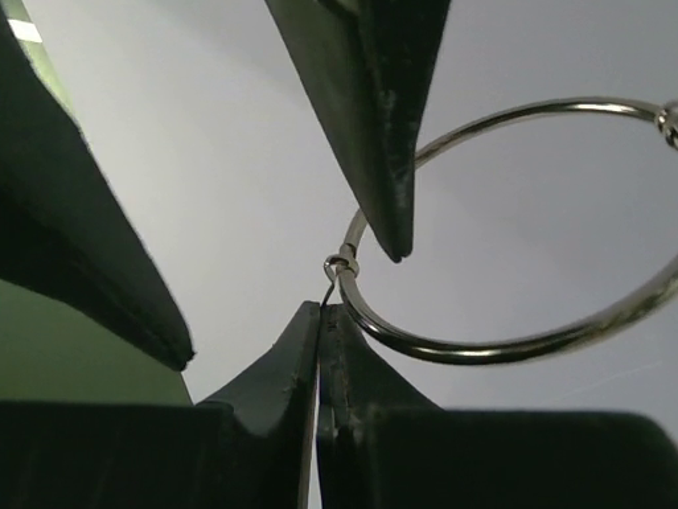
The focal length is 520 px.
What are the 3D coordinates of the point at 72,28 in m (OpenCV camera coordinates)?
(-0.396, -0.335, 0.740)

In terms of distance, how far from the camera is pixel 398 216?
99mm

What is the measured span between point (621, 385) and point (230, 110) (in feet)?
2.10

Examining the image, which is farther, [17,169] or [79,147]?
[79,147]

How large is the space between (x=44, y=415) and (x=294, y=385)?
2.08 inches

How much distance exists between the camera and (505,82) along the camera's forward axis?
2.042 ft

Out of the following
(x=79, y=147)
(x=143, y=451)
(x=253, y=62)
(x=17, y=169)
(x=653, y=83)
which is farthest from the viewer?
(x=253, y=62)

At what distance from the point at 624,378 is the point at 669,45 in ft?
1.34

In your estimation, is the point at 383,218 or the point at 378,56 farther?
the point at 383,218

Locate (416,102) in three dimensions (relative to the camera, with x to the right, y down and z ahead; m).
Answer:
(0.012, -0.023, 0.079)

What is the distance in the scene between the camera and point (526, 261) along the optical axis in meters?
0.67

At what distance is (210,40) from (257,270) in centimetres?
33.0

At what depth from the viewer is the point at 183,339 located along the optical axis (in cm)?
9.5

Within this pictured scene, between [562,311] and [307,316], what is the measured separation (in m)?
0.62

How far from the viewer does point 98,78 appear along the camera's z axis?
0.75m

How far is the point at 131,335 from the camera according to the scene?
0.09m

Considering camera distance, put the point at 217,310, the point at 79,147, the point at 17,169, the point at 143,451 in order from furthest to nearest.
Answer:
the point at 217,310
the point at 79,147
the point at 17,169
the point at 143,451

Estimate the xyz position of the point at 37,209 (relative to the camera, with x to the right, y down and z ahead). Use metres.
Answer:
(-0.039, -0.006, 0.065)

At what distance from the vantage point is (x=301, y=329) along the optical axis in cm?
11.4

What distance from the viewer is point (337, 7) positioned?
0.230ft

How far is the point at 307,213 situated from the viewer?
2.363 feet

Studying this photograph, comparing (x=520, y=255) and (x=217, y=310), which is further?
(x=217, y=310)

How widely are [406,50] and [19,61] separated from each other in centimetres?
6.0
